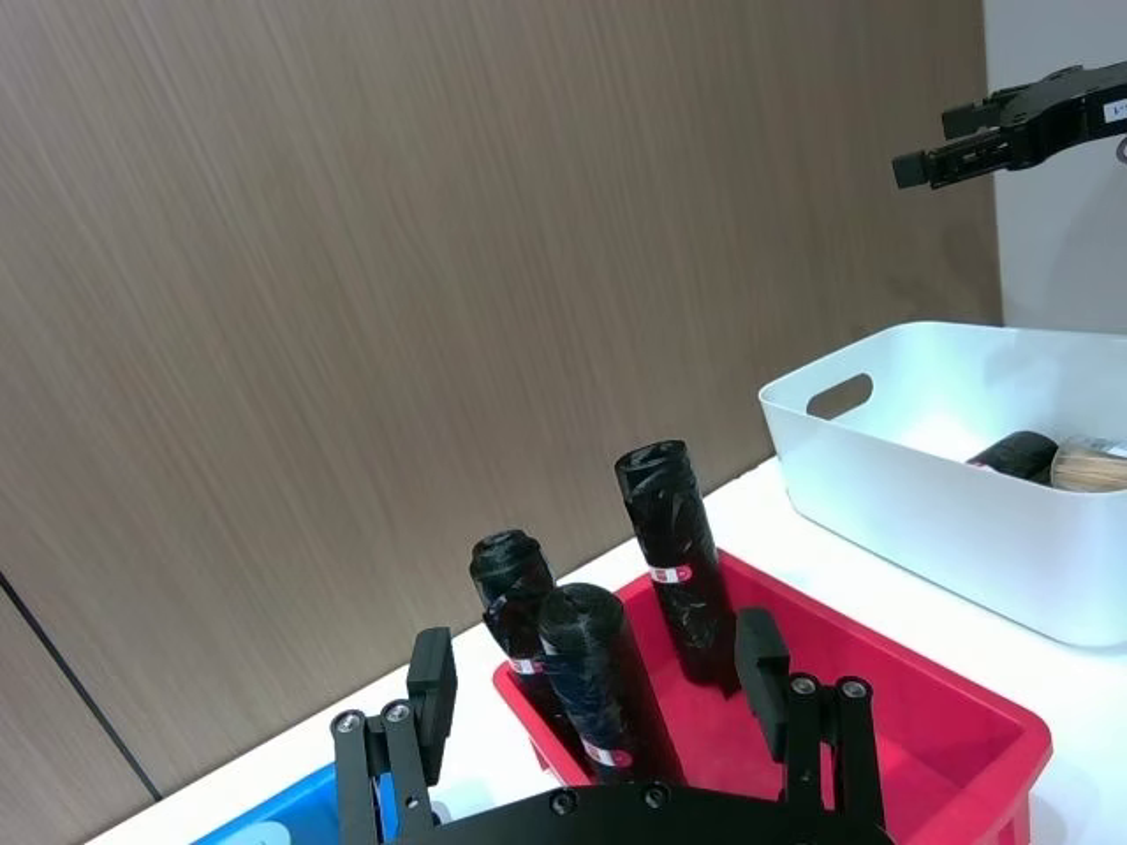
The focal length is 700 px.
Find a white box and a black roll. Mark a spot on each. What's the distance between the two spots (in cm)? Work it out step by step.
White box: at (877, 474), depth: about 47.2 cm
Black roll: at (592, 661), depth: about 29.4 cm
Difference in the image plane: about 21.2 cm
Depth difference = 47.2 - 29.4 = 17.8 cm
Straight-line distance = sqrt(difference in the image plane^2 + depth difference^2) = sqrt(21.2^2 + 17.8^2) = 27.7 cm
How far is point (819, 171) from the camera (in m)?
0.689
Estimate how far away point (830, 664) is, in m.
0.402
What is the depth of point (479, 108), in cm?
53.1
